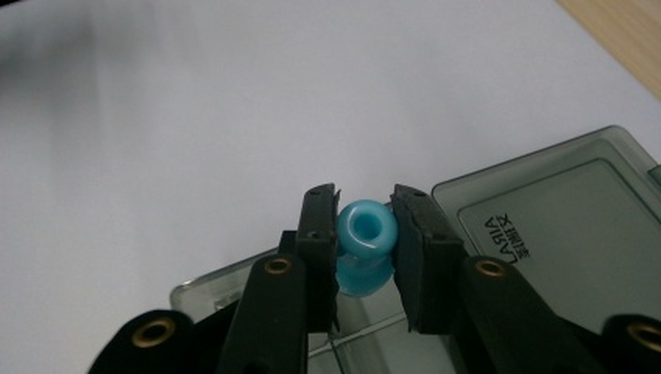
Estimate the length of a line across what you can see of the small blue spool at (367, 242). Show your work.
Physical size ~ 2.8 cm
Edges: (367, 200), (367, 295)
Size in the image = 295 - 200 = 95 px
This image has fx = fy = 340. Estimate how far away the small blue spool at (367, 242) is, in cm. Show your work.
Depth = focal length * physical size / size in the image = 340 * 2.8 / 95 = 10.0 cm
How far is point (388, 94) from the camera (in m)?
0.245
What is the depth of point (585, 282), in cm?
17.9
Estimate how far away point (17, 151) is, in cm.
25.2
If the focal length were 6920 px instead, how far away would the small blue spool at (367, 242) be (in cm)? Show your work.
Depth = focal length * physical size / size in the image = 6920 * 2.8 / 95 = 204.0 cm
